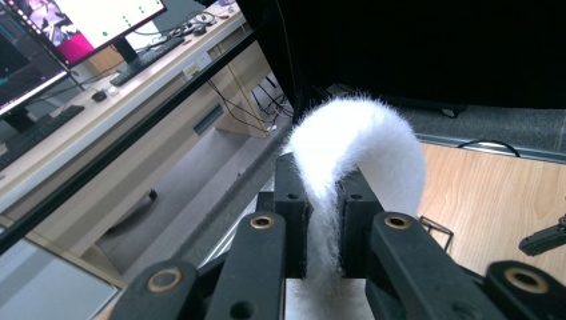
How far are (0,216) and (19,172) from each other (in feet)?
0.54

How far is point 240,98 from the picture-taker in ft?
5.65

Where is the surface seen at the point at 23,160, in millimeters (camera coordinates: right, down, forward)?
(-1037, 1, 1146)

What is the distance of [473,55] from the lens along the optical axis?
1159 millimetres

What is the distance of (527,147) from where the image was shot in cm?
115.7

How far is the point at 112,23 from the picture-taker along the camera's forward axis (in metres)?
1.45

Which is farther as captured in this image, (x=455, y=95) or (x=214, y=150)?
(x=214, y=150)

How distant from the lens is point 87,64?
164.8cm

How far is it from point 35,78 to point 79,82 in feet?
1.04

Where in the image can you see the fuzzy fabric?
[361, 140]

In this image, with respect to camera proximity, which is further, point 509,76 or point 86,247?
point 86,247

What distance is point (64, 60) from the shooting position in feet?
4.43

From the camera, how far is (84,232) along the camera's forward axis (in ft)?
4.12

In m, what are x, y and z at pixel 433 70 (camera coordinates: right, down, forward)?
(0.681, -0.411, 1.309)

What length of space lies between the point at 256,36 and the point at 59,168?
3.168 feet

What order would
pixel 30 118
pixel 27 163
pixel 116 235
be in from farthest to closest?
pixel 116 235
pixel 30 118
pixel 27 163

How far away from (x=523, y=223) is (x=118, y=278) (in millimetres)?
1625

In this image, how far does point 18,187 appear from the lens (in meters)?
1.02
